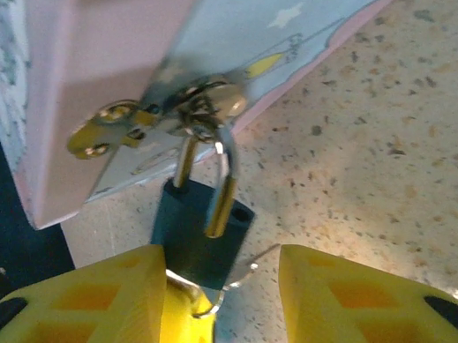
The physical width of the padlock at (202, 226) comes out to 0.9 in.
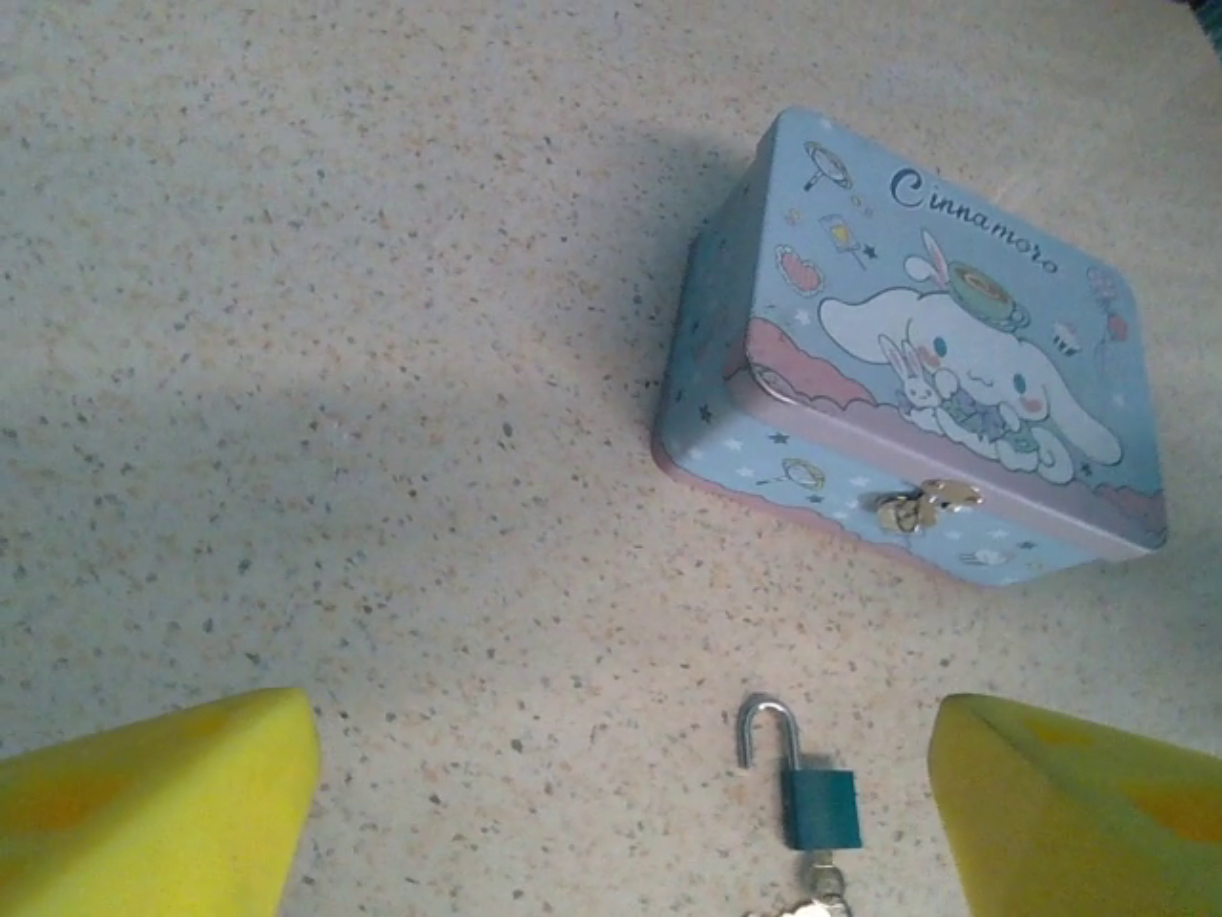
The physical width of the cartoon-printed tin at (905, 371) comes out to 7.4 in.
